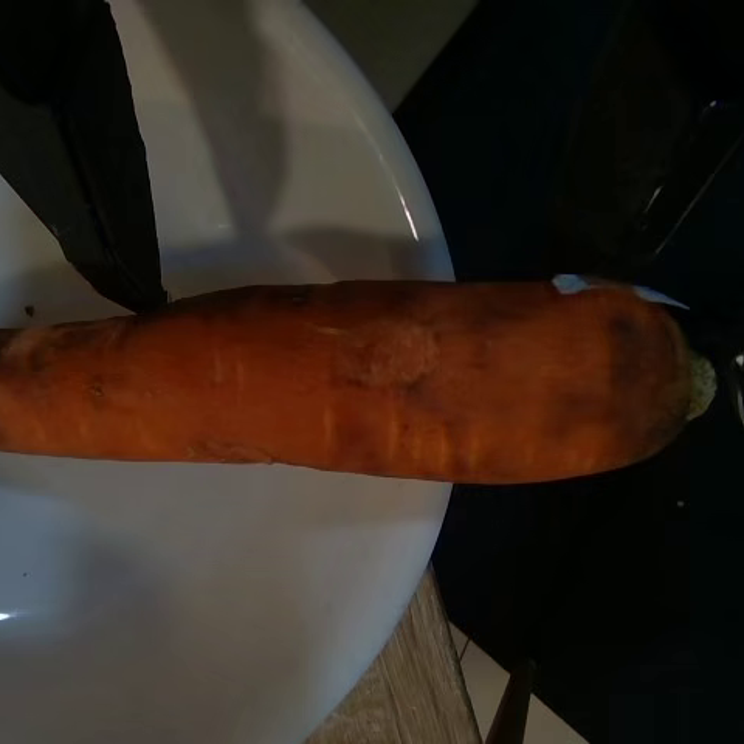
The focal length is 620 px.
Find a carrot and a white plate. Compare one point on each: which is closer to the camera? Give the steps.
Carrot: pixel (464, 383), depth ~ 7.7 cm
White plate: pixel (160, 603), depth ~ 15.6 cm
Comparison: 7.7 < 15.6
Answer: carrot
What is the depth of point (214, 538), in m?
0.15
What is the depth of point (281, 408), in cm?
8.7
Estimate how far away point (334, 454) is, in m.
0.09
